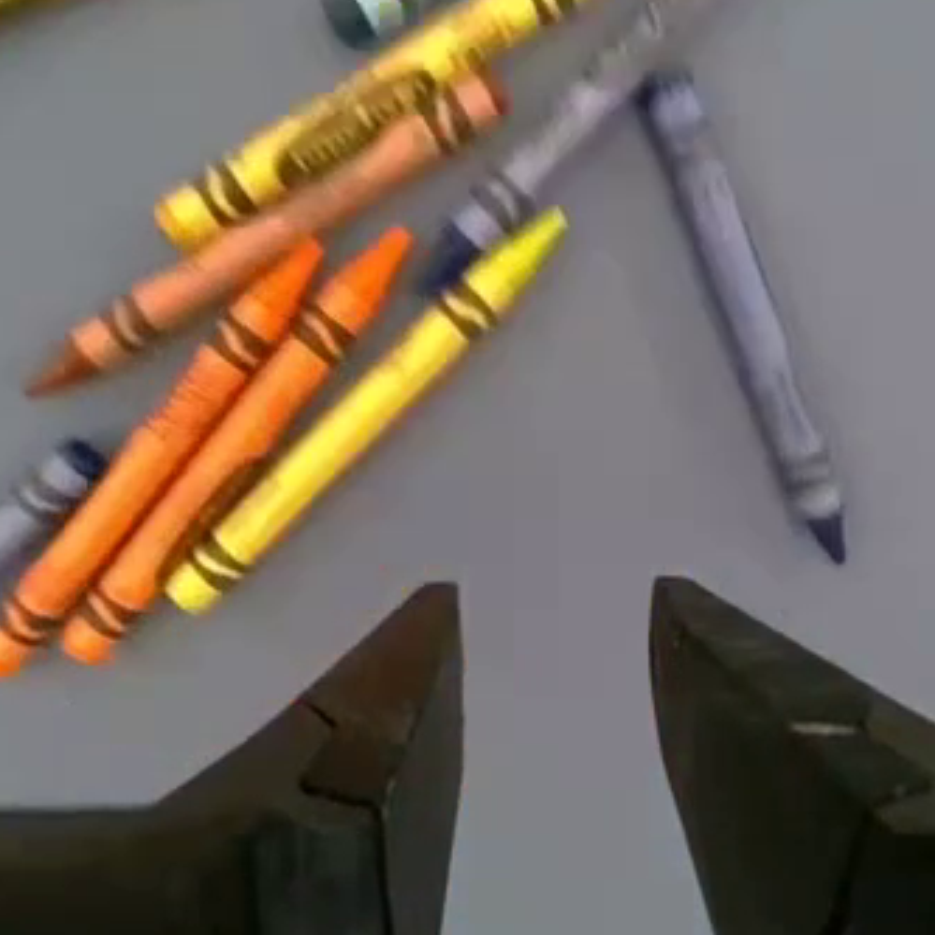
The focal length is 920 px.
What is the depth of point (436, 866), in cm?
8.6
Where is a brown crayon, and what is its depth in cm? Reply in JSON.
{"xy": [459, 110], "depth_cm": 14.6}
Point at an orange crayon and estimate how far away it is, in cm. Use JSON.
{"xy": [167, 439], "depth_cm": 15.1}
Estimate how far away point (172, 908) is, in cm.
3.5
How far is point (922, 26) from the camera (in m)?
0.15
